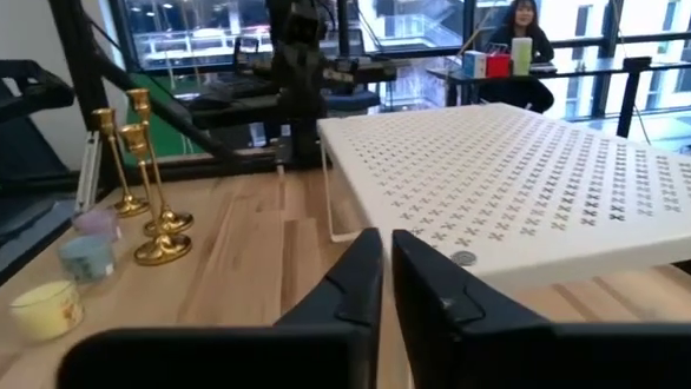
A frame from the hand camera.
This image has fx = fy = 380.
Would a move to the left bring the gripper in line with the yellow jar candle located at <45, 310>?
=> Yes
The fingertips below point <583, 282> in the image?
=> No
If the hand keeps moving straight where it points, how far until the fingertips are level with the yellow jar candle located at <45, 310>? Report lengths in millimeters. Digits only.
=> 175
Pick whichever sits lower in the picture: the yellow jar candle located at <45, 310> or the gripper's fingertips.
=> The yellow jar candle located at <45, 310>
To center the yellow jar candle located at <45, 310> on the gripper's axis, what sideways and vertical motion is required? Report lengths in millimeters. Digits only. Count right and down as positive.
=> -285, 172
